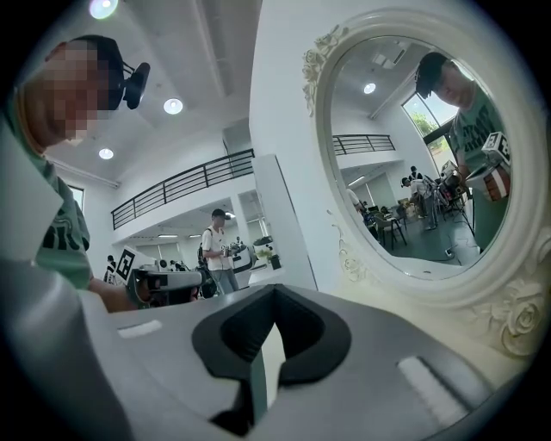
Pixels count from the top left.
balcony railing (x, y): (186, 186)
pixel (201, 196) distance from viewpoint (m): 3.25
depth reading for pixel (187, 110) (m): 2.96
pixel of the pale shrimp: not found
